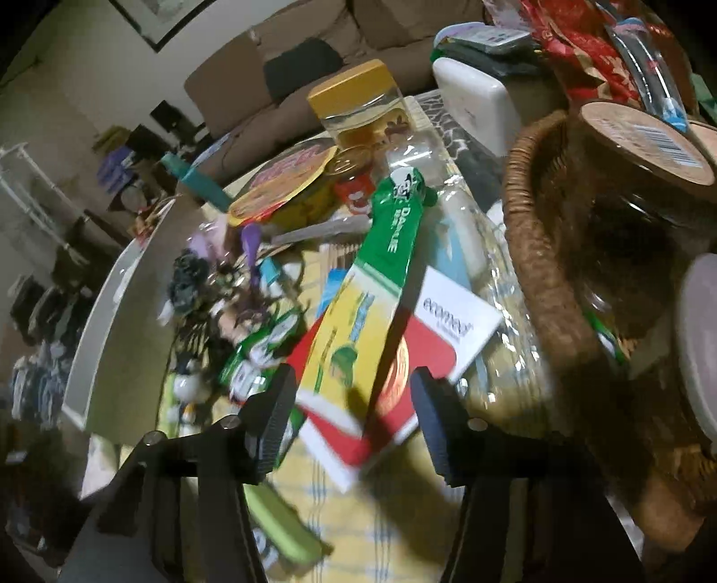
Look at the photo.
> Using depth, how far is point (550, 245) from the wicker basket at (533, 269)? Use a full sentence.
The Euclidean distance from point (550, 245) to the wicker basket at (533, 269) measures 1.5cm.
> Between the wicker basket at (533, 269) and the yellow-lidded jar at (363, 108), which is further from where the shot was taken? Use a full sentence.
Between the yellow-lidded jar at (363, 108) and the wicker basket at (533, 269), the greater distance from the camera belongs to the yellow-lidded jar.
> Which of point (550, 245) and the yellow-green packet at (359, 314) is the camera farther from? Use a full sentence.
Of the two, point (550, 245) and the yellow-green packet at (359, 314), the farther is the yellow-green packet at (359, 314).
> Give me the depth of point (262, 299). Tell me briefly.
In this image, the depth of point (262, 299) is roughly 26.2cm.
